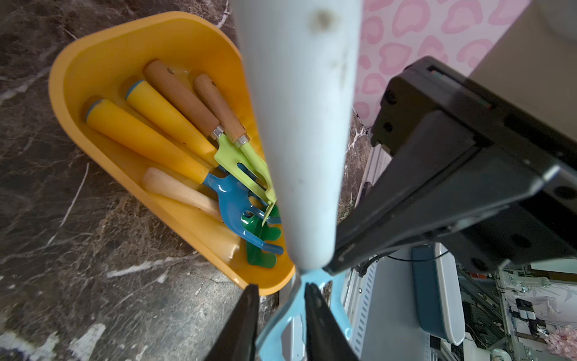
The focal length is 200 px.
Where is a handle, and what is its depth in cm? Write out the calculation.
Pixel: (163, 78)
Edge pixels: (173, 105), (189, 89)
Size in the image = sqrt((189 - 173)^2 + (105 - 89)^2) = 23 px
Actual size ≈ 2.3 cm
Depth = focal length * actual size / size in the image = 200 * 2.3 / 23 = 20.0 cm
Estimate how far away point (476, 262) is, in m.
0.113
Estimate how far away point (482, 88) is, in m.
0.094
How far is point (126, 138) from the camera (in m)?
0.172
